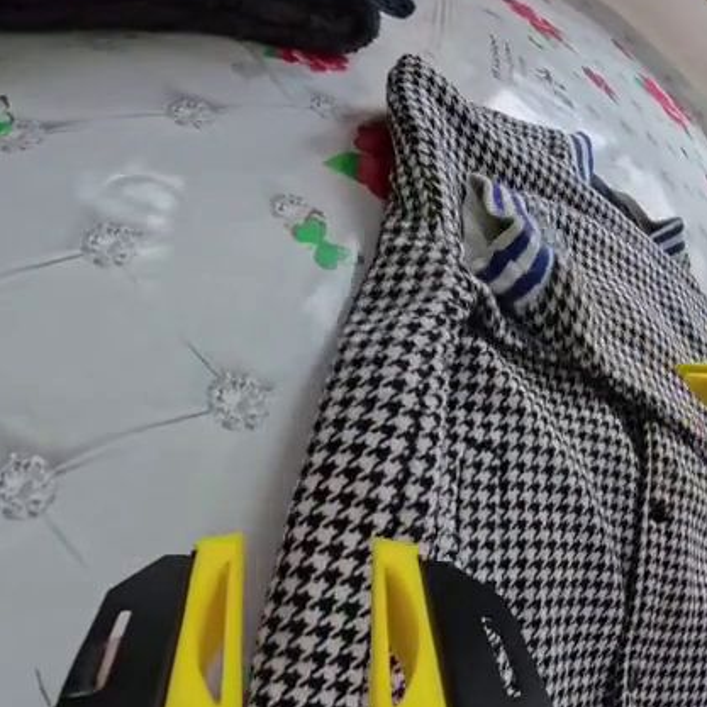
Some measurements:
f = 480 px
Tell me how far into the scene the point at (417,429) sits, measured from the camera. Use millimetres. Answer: 237
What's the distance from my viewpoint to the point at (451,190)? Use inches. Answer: 13.5
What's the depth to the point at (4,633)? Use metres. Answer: 0.139
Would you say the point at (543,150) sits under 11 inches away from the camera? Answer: no
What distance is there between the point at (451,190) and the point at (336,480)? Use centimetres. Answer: 22.9
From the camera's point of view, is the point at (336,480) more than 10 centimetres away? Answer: yes
